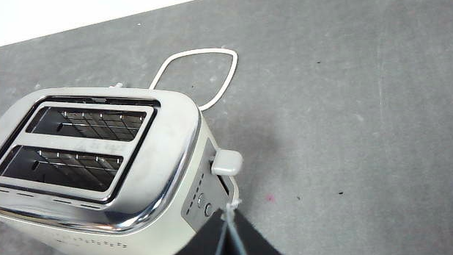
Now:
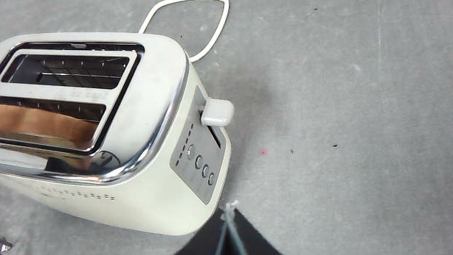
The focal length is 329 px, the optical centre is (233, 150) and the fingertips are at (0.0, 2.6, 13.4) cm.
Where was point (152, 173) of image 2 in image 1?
[164, 222]
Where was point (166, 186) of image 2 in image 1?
[177, 234]
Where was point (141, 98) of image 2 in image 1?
[156, 150]
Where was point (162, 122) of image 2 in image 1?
[175, 173]
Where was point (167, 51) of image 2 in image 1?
[181, 106]
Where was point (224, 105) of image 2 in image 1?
[233, 156]
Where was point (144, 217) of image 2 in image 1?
out of view
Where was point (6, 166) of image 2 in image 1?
[24, 213]
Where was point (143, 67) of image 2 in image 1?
[159, 121]
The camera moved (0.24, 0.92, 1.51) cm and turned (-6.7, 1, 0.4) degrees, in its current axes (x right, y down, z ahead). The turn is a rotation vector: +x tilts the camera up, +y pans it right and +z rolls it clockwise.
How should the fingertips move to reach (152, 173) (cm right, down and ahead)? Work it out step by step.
Match in image 1: (164, 222)
Lens distortion: small
With the camera's turn undone = (164, 222) rotated by (6.7, -1, -0.4) degrees = (160, 183)
Shift in y = 183 - 173 = 10 px
Pixels from centre = 183 - 150 = 33 px
Depth = (focal length * move down - pixels from centre * move ahead) / shift = (329 * 0.92 - 33 * 1.51) / 10 = (302.68 - 49.83) / 10 = 252.85 / 10 = 25.3 cm
Right of the camera = (x - centre x) * depth / focal length = (152 - 233) * 25.3 / 329 = -6.2 cm
Down from the camera = (y - centre y) * depth / focal length = (173 - 150) * 25.3 / 329 = 1.8 cm
Offset = (right, down, depth) - fingertips = (-6.2, 1.8, 25.3) - (0.0, 2.6, 13.4) = (-6.2, -0.8, 11.9) cm
Between the fingers? no
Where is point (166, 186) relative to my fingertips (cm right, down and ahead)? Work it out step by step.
Match in image 1: (177, 234)
Lens distortion: small
With the camera's turn undone = (177, 234) rotated by (6.7, -1, -0.4) degrees = (173, 195)
Shift in y = 195 - 186 = 9 px, too small to triangulate
Depth ≈ 28.2 cm
Right of the camera = (x - centre x) * depth / focal length = (166 - 233) * 28.2 / 329 = -5.7 cm
Down from the camera = (y - centre y) * depth / focal length = (186 - 150) * 28.2 / 329 = 3.1 cm
Offset = (right, down, depth) - fingertips = (-5.7, 3.1, 28.2) - (0.0, 2.6, 13.4) = (-5.7, 0.5, 14.8) cm
Between the fingers? no
